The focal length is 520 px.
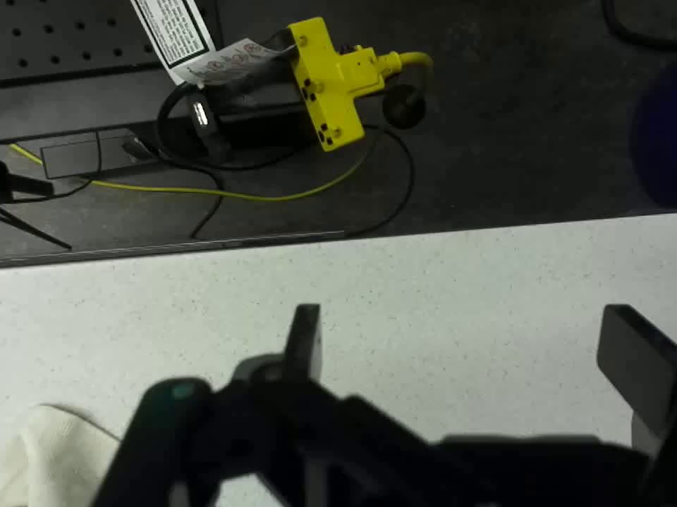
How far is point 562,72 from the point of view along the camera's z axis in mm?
1367

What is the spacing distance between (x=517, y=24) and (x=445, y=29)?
0.650 ft

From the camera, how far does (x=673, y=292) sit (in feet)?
1.51

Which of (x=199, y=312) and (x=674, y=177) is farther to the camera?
(x=674, y=177)

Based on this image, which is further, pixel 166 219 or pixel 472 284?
pixel 166 219

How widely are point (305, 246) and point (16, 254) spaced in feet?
3.71

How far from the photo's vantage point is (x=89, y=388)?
41.2 cm

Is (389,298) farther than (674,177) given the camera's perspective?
No

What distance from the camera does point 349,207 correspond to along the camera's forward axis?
4.352 ft

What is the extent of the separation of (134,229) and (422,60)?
974 mm

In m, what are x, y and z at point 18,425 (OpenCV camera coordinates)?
(-0.245, 0.133, 0.407)

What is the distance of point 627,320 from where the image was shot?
0.458 ft

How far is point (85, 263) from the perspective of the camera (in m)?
0.41

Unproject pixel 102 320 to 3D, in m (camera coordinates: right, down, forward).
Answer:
(-0.183, 0.053, 0.410)

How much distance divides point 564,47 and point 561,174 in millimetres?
339

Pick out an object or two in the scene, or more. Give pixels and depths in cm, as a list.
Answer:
- towel (63,457): 38.9 cm

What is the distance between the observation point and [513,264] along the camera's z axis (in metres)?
0.44

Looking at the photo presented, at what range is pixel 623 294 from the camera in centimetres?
45.6
